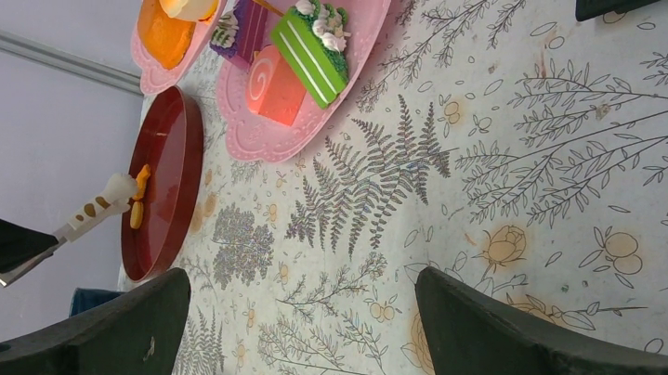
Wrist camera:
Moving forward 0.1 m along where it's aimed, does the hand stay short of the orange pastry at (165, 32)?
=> yes
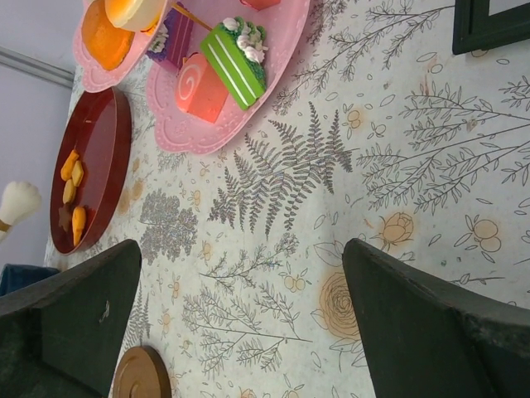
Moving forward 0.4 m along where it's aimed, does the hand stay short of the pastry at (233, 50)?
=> no
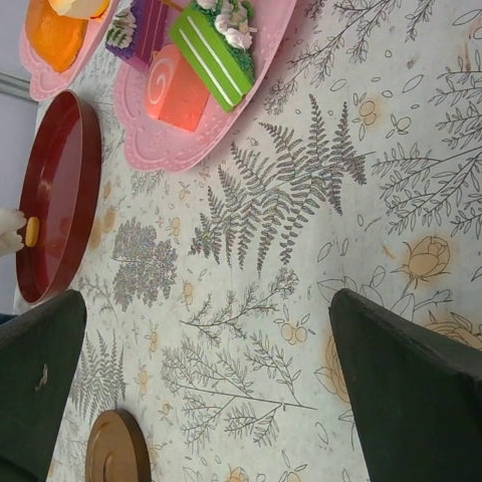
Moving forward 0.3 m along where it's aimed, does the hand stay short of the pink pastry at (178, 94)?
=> no
